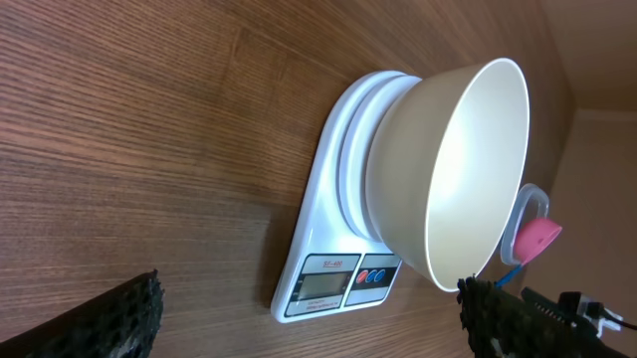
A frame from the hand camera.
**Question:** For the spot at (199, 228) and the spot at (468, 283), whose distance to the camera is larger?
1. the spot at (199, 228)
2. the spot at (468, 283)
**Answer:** 1.

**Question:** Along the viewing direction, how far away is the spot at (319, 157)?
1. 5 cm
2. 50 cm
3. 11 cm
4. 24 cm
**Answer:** 4.

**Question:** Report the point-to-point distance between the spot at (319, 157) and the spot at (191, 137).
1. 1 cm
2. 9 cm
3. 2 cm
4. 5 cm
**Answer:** 2.

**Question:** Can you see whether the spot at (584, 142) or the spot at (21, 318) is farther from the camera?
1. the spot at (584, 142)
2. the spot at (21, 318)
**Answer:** 1.

